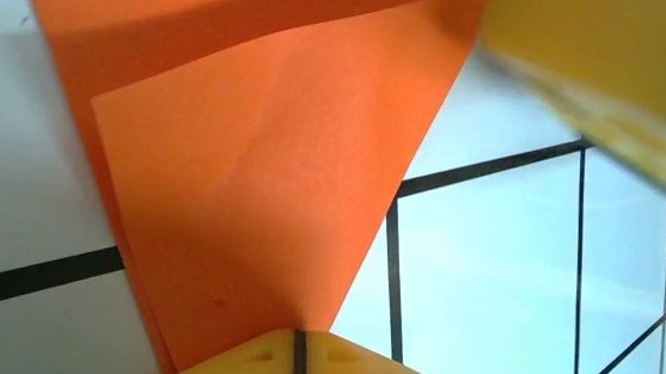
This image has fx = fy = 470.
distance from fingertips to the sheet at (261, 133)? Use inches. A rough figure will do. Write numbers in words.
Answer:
two inches
